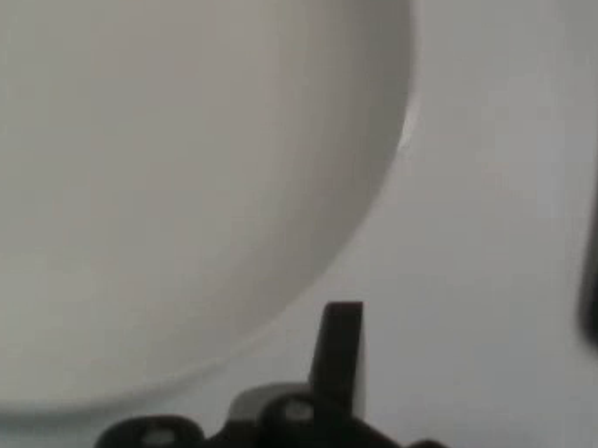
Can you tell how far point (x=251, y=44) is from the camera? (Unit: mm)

301 mm

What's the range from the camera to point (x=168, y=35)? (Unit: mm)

302 mm

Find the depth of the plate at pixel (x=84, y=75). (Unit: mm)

298 mm

